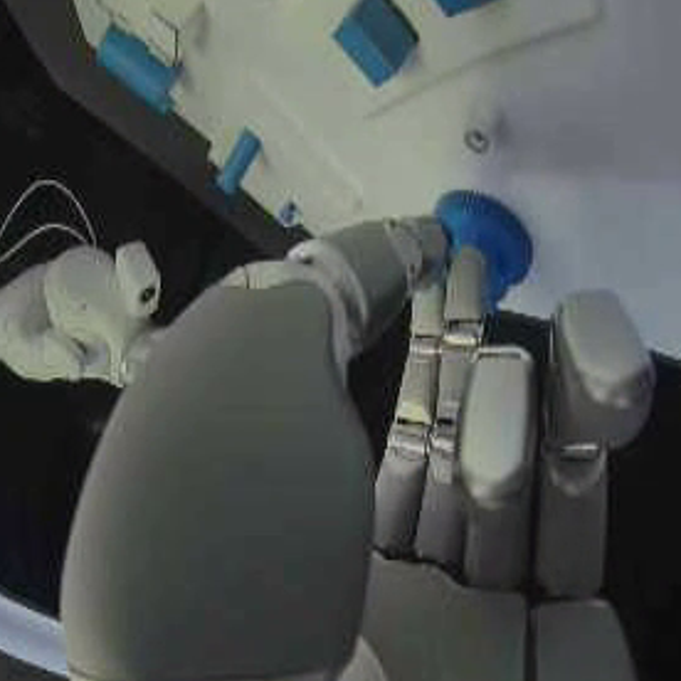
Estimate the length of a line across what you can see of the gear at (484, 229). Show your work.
True size ≈ 5.5 cm
Edge pixels: (463, 190), (515, 285)
Apparent size = √((515 − 463)² + (285 − 190)²) = 108 px
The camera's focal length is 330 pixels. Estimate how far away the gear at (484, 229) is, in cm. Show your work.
Depth = focal length × true size / apparent size = 330 × 5.5 / 108 = 16.8 cm
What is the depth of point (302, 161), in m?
0.218
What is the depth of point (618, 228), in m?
0.106
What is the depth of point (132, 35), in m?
0.160
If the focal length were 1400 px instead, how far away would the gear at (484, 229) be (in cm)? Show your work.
Depth = focal length × true size / apparent size = 1400 × 5.5 / 108 = 71.3 cm
